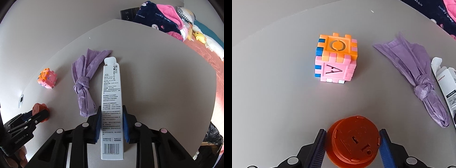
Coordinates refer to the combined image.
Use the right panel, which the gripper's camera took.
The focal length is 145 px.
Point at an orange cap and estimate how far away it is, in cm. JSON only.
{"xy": [352, 141], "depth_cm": 9.7}
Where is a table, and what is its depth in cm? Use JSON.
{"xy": [259, 46], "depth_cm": 15.8}
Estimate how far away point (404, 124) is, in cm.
15.1
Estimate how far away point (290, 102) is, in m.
0.134
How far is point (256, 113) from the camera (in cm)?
12.0
